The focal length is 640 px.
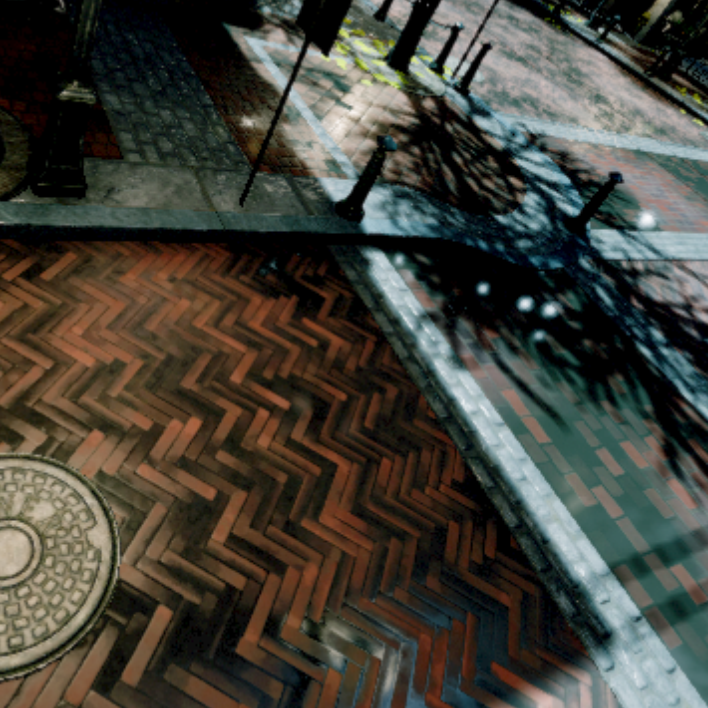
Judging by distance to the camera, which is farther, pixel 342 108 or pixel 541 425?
pixel 342 108

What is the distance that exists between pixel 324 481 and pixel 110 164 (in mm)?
3106

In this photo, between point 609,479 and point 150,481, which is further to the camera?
point 609,479

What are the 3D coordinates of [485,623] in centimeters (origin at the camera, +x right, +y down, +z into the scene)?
(70, 147, 400)

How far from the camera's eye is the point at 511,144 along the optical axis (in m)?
9.79

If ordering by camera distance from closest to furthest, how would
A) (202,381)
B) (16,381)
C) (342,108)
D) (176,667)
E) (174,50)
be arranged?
(176,667), (16,381), (202,381), (174,50), (342,108)

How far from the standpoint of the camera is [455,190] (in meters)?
7.77

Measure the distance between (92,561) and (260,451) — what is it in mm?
1185

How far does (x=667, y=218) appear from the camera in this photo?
10416mm

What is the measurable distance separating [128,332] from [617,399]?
14.3 ft

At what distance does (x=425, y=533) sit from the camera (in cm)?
421

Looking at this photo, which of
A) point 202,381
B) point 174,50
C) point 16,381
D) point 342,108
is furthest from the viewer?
point 342,108

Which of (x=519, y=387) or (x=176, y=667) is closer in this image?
(x=176, y=667)

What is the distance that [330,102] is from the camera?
7.81 meters

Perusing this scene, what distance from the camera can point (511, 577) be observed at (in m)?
4.30

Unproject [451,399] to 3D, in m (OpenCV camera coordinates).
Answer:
(0.71, 0.31, 5.15)

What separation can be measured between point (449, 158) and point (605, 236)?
2.33 m

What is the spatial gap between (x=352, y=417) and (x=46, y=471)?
79.9 inches

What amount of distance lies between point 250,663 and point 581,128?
11.6 meters

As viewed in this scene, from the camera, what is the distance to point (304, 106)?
24.2ft

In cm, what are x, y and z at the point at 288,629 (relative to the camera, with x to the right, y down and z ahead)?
(-36, 134, 341)

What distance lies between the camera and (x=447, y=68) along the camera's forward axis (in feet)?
35.8

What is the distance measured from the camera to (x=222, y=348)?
174 inches
